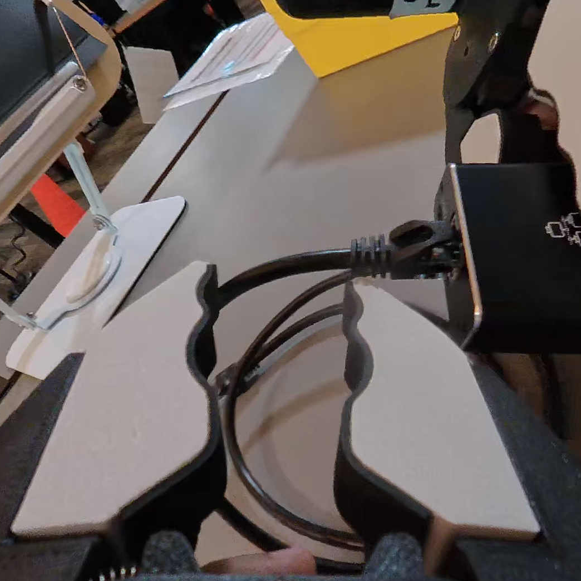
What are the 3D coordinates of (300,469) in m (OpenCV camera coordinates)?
(0.004, 0.085, 0.207)

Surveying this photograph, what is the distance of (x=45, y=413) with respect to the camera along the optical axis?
0.079 m

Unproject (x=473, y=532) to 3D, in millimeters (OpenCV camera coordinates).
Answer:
(25, 34, 61)

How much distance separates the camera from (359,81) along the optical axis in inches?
16.70

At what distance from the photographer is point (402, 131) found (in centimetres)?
33.4

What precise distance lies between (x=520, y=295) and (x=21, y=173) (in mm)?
363

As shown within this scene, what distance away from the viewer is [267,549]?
0.622 feet

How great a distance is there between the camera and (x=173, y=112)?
0.727 m

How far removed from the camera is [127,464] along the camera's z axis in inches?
2.75

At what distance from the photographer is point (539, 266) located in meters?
0.110

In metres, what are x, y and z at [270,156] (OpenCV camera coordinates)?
(-0.020, -0.127, 0.434)

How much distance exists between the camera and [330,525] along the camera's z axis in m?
0.183

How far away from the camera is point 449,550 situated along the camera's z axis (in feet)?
0.202
